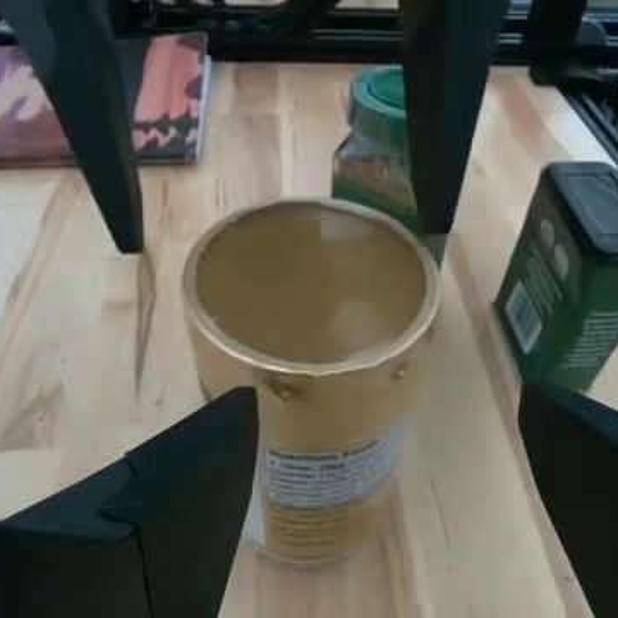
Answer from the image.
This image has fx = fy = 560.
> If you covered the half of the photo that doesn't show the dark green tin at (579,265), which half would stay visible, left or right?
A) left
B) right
B) right
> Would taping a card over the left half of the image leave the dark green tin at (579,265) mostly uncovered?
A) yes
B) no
A) yes
